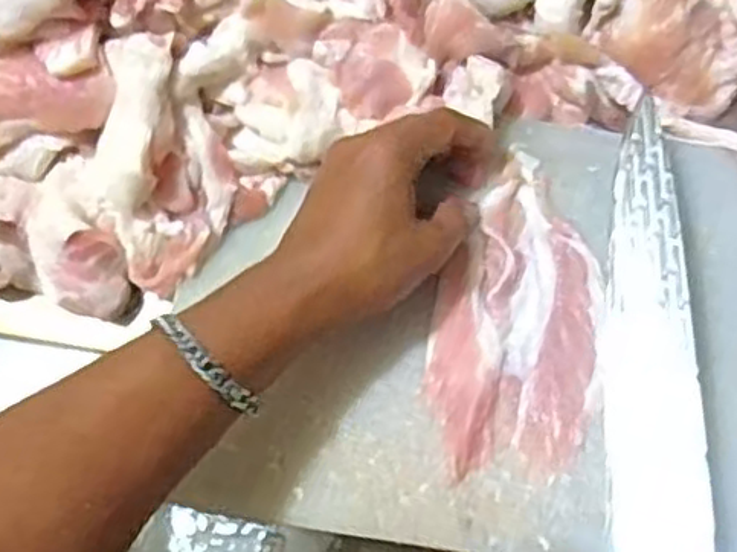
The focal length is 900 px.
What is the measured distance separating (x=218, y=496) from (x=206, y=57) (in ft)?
0.705

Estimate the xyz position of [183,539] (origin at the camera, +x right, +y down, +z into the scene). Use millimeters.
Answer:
(-242, 345, 1194)

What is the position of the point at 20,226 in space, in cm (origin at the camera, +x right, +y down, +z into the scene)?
(-17.8, -2.5, 47.0)

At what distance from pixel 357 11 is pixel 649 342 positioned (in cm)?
22.3

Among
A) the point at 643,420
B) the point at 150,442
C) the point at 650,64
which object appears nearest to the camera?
the point at 150,442

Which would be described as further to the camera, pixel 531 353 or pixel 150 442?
pixel 531 353

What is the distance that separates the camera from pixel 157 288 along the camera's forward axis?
18.71 inches

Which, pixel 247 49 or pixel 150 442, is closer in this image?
pixel 150 442

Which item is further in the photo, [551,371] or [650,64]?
[650,64]

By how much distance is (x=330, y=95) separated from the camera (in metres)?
0.475

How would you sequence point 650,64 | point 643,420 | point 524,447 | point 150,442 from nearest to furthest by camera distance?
point 150,442
point 643,420
point 524,447
point 650,64

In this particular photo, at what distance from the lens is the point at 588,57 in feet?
1.617

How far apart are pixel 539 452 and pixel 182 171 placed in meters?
0.228

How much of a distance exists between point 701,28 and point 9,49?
0.359m

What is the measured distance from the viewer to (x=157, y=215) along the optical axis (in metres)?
0.468

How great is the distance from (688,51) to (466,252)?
0.554 feet

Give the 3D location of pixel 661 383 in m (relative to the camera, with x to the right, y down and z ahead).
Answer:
(0.132, 0.048, 0.401)

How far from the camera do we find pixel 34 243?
1.547ft

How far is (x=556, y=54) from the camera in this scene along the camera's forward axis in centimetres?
49.5

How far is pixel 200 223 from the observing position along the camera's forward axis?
1.552 feet

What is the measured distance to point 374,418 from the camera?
44.7 cm

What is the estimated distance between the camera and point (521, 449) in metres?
0.440

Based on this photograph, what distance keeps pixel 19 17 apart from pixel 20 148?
69mm
